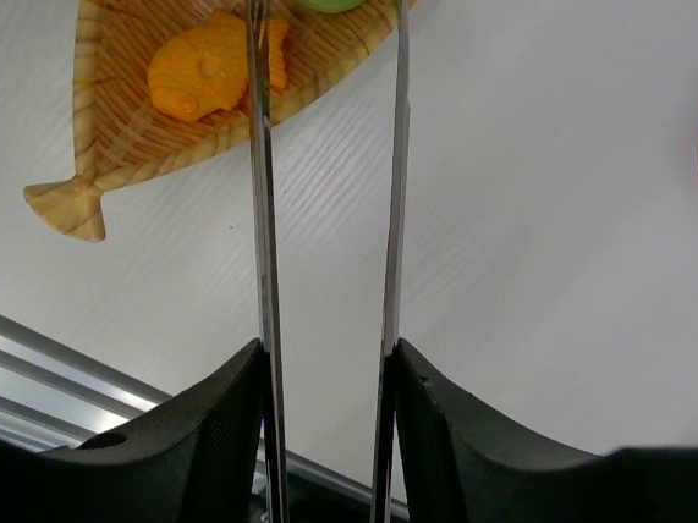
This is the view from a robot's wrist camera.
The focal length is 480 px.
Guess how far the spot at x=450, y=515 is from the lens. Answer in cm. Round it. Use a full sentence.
From the lens, the spot at x=450, y=515 is about 7 centimetres away.

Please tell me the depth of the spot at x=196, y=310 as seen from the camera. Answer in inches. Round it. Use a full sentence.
In camera coordinates, the spot at x=196, y=310 has a depth of 11 inches.

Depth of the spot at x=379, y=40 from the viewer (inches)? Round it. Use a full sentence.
The spot at x=379, y=40 appears at a camera distance of 8 inches.

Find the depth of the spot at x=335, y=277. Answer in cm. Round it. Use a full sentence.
The spot at x=335, y=277 appears at a camera distance of 28 centimetres.

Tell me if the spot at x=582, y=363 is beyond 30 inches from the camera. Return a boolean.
False

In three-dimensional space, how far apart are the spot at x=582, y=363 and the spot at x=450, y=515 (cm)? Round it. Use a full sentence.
The distance of the spot at x=582, y=363 from the spot at x=450, y=515 is about 35 centimetres.

